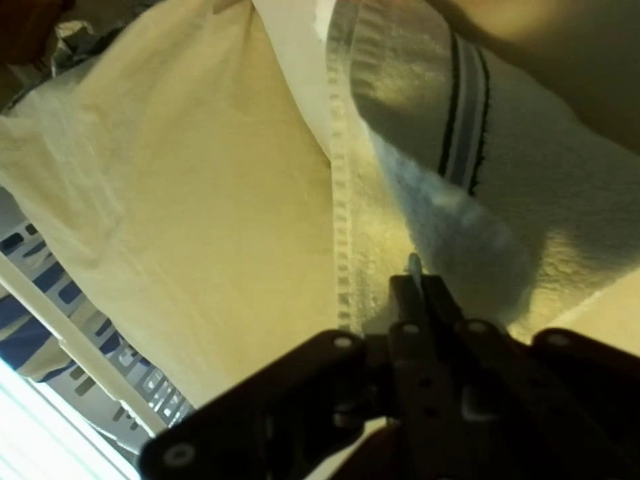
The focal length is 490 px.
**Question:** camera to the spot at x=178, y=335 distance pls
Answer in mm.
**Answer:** 550 millimeters

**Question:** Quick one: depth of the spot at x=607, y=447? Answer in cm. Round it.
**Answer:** 8 centimeters

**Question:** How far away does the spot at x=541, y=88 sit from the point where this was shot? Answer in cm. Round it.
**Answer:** 22 centimeters

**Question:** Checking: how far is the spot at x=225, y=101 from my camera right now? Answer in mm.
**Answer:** 409 millimeters

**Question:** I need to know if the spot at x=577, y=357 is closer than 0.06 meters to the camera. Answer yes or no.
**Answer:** no

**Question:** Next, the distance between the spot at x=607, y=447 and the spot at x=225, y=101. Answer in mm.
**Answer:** 385 millimeters

